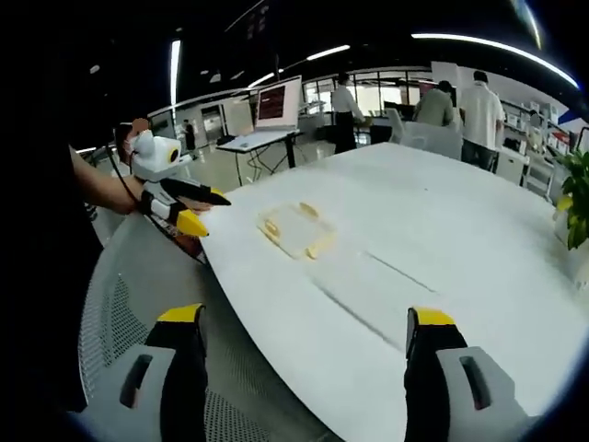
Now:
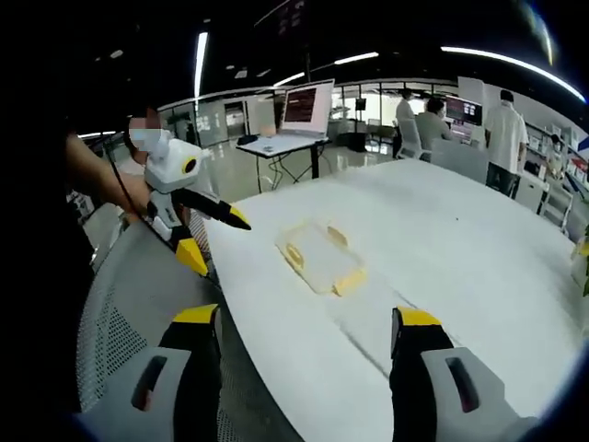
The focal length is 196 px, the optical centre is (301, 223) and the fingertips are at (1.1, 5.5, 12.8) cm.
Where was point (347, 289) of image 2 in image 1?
[319, 252]
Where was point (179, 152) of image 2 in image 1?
[163, 145]
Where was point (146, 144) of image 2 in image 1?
[133, 145]
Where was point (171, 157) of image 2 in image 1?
[157, 151]
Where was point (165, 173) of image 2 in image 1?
[155, 164]
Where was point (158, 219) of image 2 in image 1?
[156, 201]
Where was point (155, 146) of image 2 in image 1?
[142, 145]
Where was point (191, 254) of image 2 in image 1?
[191, 220]
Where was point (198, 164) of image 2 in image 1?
[179, 155]
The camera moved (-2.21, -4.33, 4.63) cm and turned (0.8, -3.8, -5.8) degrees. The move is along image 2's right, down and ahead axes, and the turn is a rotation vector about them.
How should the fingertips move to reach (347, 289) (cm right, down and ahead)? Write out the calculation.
Same point in image 1: (319, 252)
Lens distortion: too large to triangulate
Estimated depth ≈ 29.1 cm
Right of the camera ≈ 7.2 cm
Down from the camera ≈ 10.4 cm
From the fingertips = (right, down, depth) − fingertips = (7.2, 10.4, 29.1) − (1.1, 5.5, 12.8) = (6.1, 4.9, 16.3) cm
Between the fingers? no
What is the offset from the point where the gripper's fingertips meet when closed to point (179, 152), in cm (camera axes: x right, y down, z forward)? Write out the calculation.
Same point in image 1: (163, 145)
Lens distortion: too large to triangulate
Estimated depth ≈ 21.0 cm
Right of the camera ≈ -16.3 cm
Down from the camera ≈ -9.5 cm
From the fingertips = (right, down, depth) − fingertips = (-16.3, -9.5, 21.0) − (1.1, 5.5, 12.8) = (-17.4, -15.0, 8.2) cm
Between the fingers? no
